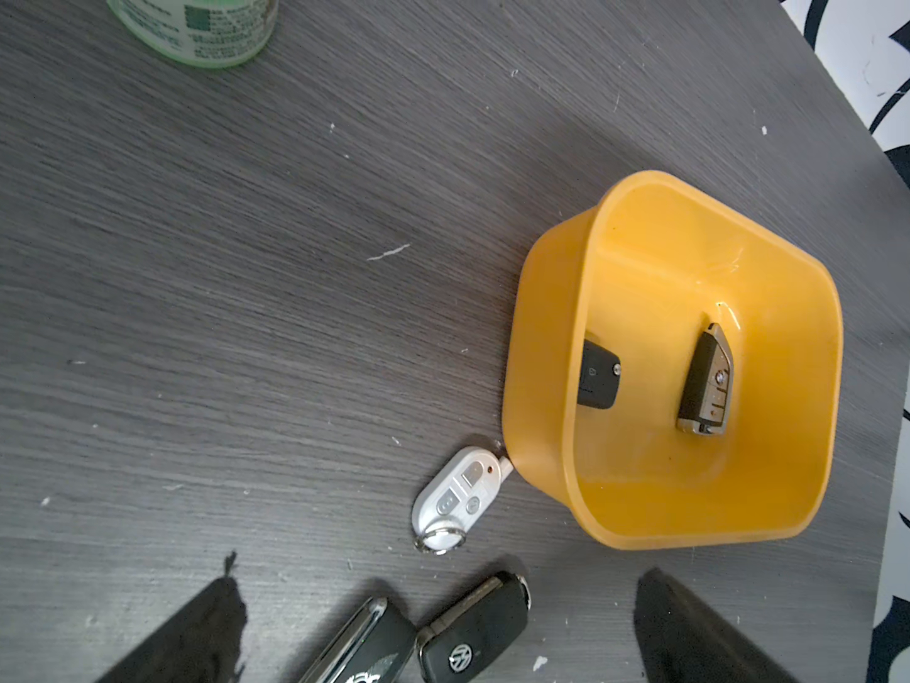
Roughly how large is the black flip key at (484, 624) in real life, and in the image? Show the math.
Physical span ≈ 6.7 cm
Endpoints: (422, 672), (528, 592)
Span in pixels = √((528 - 422)² + (672 - 592)²) = 133 px
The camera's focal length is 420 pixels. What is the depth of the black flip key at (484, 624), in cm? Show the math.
Depth = focal length × physical span / span in pixels = 420 × 6.7 / 133 = 21.2 cm
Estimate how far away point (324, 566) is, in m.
0.19
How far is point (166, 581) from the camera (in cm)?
16.5
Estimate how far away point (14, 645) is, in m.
0.14
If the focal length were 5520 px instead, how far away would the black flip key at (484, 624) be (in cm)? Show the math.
Depth = focal length × physical span / span in pixels = 5520 × 6.7 / 133 = 278.1 cm
